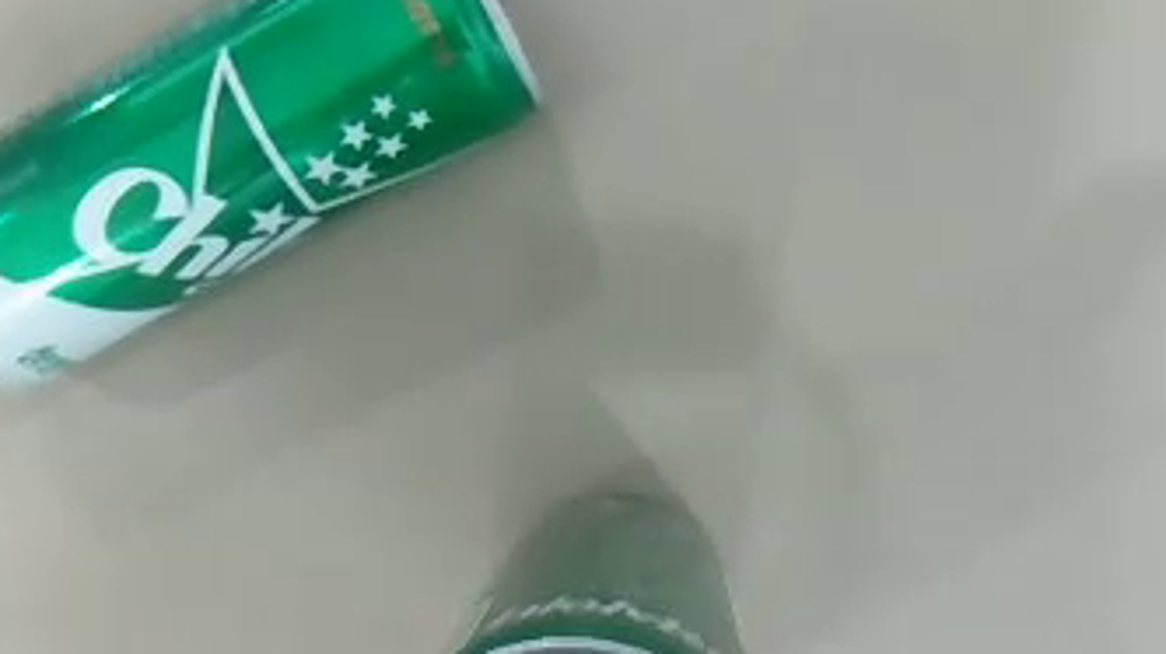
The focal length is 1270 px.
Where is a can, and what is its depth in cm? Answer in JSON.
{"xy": [355, 64], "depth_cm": 23.0}
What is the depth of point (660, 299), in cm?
27.3
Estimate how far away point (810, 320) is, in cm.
27.1
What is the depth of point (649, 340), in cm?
27.4
